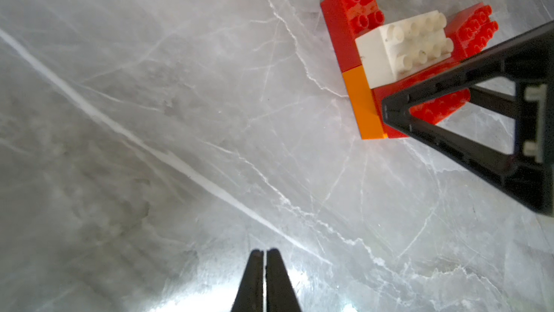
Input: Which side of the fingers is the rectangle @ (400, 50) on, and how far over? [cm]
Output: right 8.3 cm
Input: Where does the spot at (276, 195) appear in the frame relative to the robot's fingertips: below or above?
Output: above
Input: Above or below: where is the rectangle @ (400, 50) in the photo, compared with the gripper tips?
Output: above
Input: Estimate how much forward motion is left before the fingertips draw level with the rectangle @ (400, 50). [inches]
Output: 3.6 in
